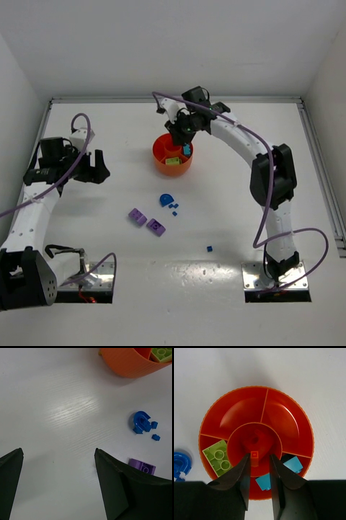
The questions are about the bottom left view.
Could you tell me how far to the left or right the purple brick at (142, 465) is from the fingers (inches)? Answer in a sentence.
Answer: The arm's lateral step to align the jaws with the purple brick at (142, 465) is 7.0in to the right.
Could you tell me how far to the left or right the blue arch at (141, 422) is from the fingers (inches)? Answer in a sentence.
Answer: The arm's lateral step to align the jaws with the blue arch at (141, 422) is 7.0in to the right.
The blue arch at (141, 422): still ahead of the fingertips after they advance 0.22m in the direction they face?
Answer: no
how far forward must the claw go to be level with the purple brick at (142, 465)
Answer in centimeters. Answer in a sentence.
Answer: The gripper's remaining advance to be level with the purple brick at (142, 465) is 7.1cm.
